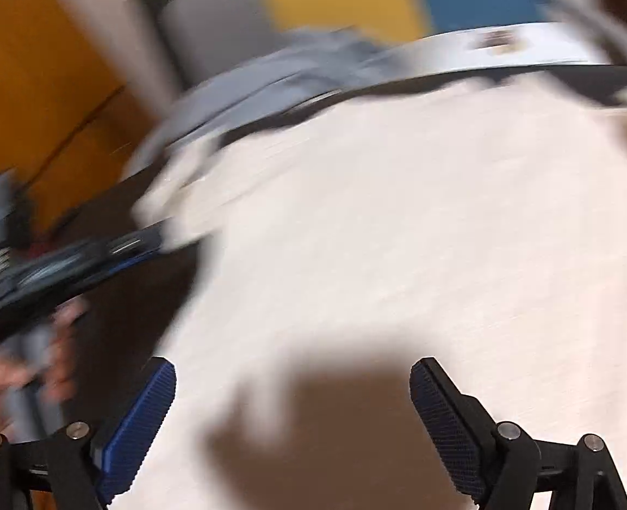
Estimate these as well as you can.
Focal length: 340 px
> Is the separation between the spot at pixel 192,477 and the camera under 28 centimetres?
yes
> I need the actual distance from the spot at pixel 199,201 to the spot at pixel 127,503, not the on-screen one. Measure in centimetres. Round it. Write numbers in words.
twenty-eight centimetres
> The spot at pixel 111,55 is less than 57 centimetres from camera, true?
no
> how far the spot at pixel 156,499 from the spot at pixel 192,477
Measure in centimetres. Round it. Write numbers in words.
three centimetres
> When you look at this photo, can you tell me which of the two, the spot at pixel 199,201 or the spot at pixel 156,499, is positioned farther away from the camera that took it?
the spot at pixel 199,201
